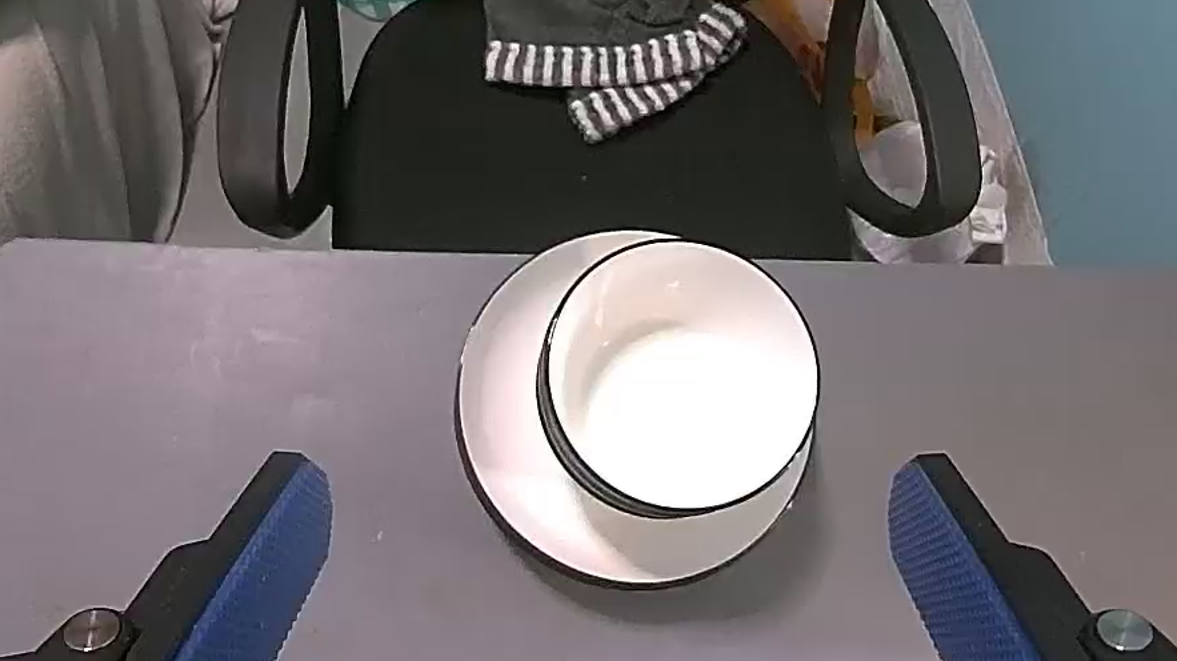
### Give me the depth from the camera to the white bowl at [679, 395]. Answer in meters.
0.302

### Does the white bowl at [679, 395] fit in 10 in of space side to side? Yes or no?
yes

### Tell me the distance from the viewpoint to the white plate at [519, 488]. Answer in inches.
13.6

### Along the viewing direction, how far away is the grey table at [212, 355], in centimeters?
37.7

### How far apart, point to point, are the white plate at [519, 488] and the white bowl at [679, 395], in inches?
3.7

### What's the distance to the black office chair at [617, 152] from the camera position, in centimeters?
70.9

